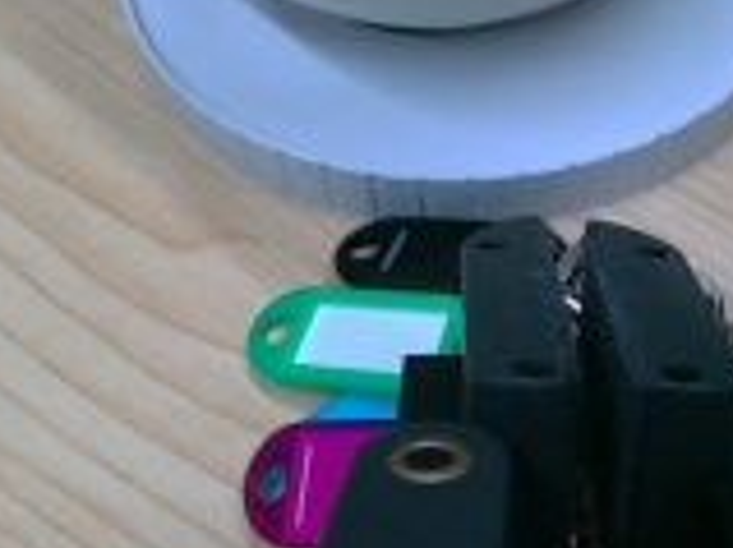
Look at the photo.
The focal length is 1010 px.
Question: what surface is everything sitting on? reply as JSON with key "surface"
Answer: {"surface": "light wood"}

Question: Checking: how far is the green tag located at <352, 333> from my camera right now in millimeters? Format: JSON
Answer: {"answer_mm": 182}

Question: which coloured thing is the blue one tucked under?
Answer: The blue one is under the purple tag.

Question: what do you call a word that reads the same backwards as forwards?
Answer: It's called a palindrome.

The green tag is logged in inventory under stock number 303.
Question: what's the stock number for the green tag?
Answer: Stock number 303

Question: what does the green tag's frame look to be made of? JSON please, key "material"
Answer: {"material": "plastic"}

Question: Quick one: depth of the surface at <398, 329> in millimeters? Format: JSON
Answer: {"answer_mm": 181}

